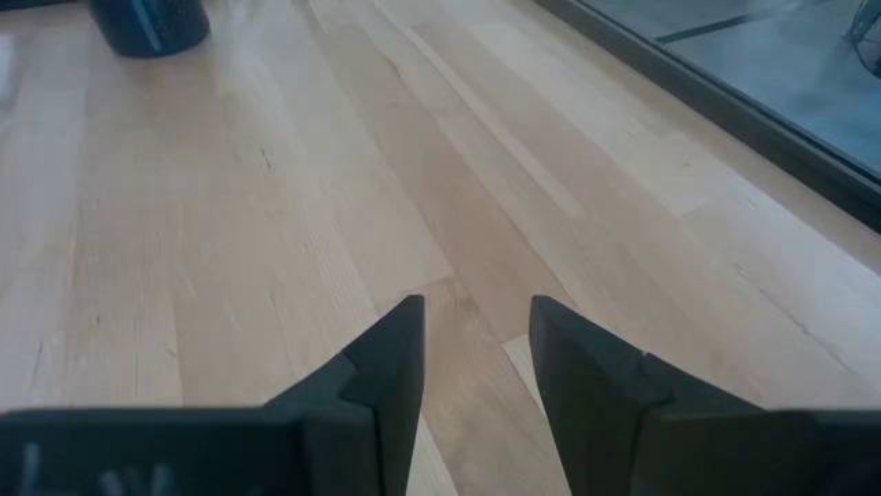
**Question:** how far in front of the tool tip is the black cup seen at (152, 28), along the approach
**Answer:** 12.6 in from the fingertips.

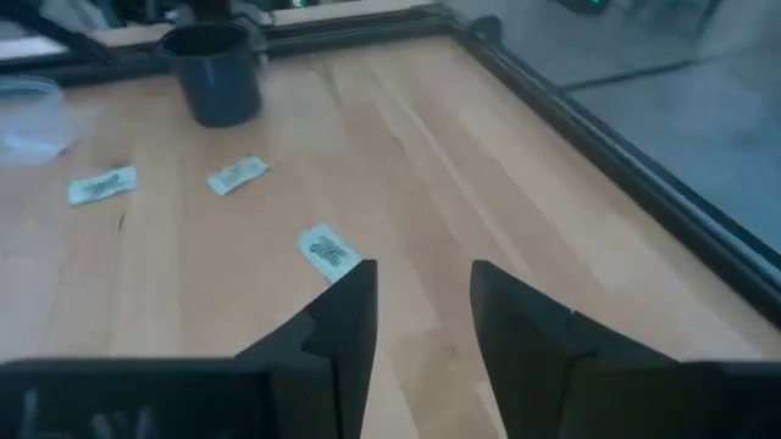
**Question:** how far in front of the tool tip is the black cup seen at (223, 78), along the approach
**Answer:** 14.3 in from the fingertips.

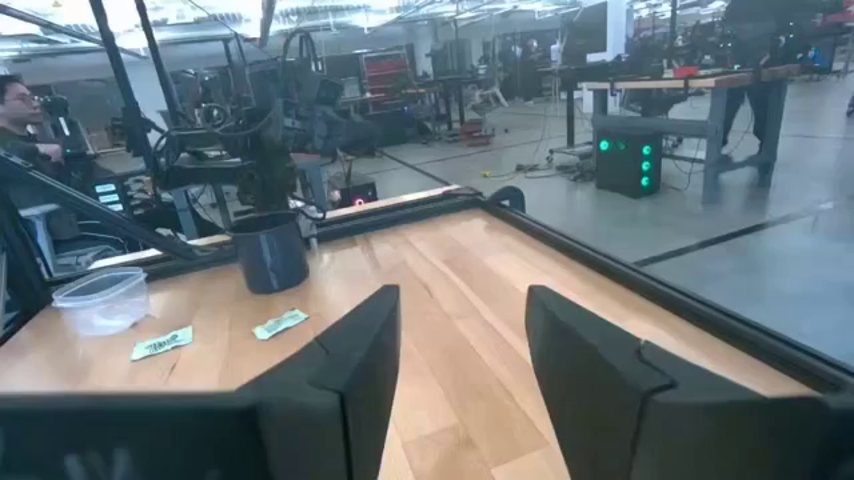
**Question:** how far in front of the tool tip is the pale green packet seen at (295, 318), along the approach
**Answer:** 14.0 in from the fingertips.

